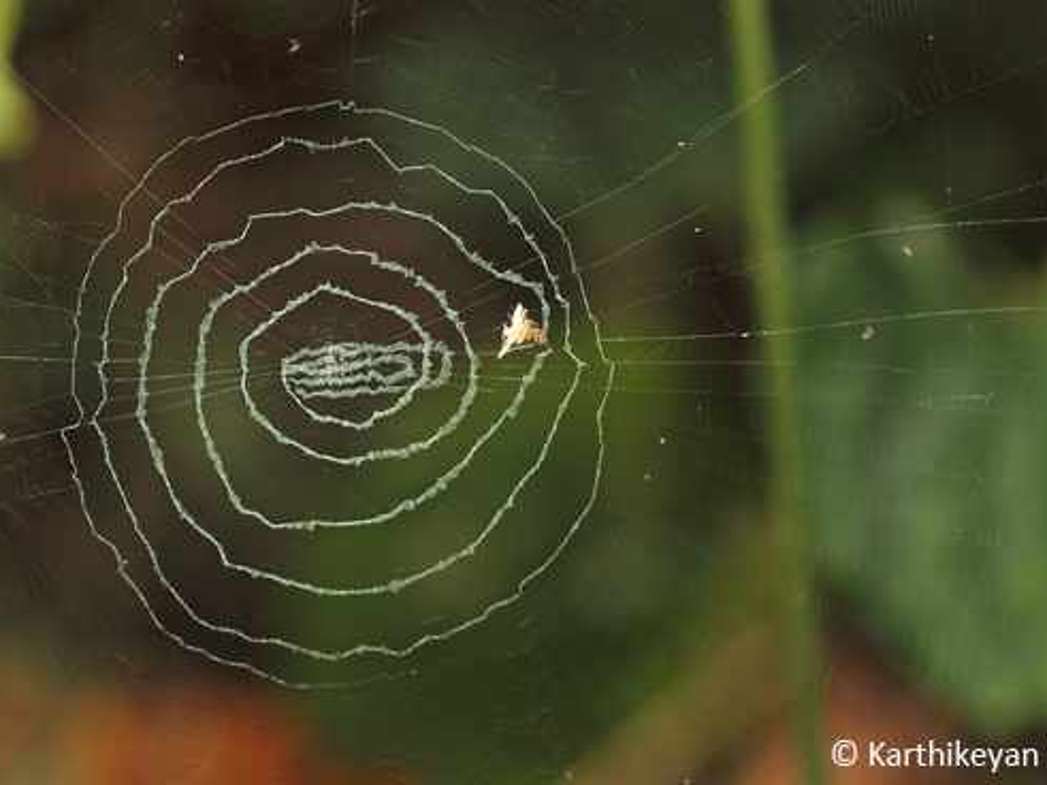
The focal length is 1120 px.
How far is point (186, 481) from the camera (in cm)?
16.6
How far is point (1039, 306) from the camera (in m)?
0.143
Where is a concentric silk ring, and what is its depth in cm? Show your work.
Location: (333, 391)
Opposite edges: (320, 681), (342, 105)
Span in the image = √((342 - 320)² + (681 - 105)²) = 576 px
Real span ≈ 8.5 cm
Distance from the camera = focal length × real span / span in the image = 1120 × 8.5 / 576 = 16.5 cm
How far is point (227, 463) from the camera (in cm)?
16.8
